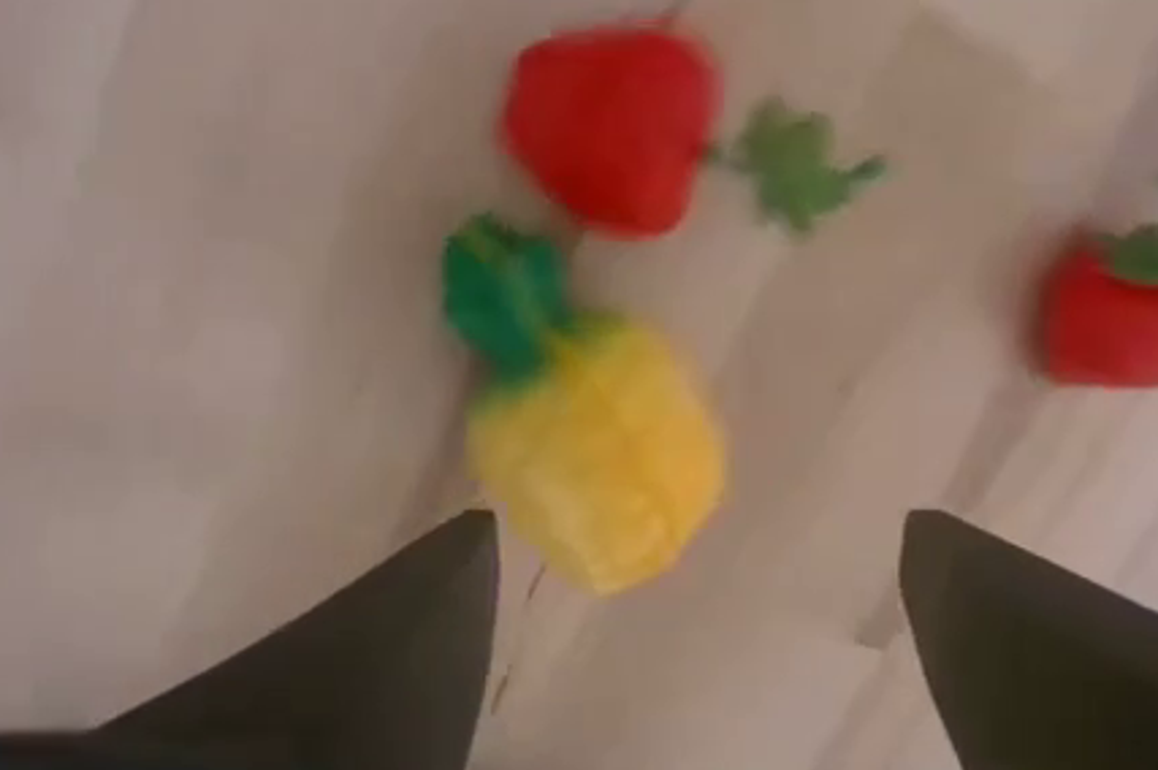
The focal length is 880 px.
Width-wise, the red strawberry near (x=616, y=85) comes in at 1.5 inches.
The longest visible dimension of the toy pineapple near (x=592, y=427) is 3.0 inches.
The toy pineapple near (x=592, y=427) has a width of 1.8 inches.
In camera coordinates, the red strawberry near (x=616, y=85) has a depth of 6.3 inches.
